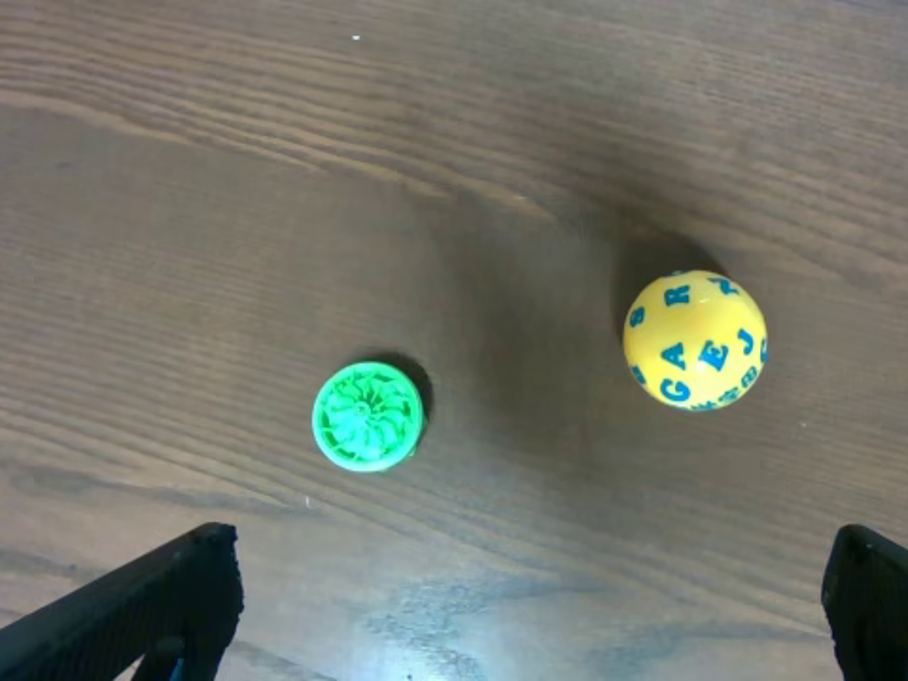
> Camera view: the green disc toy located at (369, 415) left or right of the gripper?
Left
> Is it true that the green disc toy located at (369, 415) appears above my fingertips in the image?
Yes
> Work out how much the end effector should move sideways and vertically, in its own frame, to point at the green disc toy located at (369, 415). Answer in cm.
Left: 7.2 centimeters and down: 8.6 centimeters
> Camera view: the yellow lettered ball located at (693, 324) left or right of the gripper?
Right
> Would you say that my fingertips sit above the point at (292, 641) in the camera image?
Yes
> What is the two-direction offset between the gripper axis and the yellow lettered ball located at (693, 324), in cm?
Right: 7.3 centimeters and down: 3.6 centimeters
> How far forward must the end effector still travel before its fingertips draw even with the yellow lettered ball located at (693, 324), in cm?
About 16.8 centimeters
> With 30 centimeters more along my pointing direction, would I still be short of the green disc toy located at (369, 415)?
No
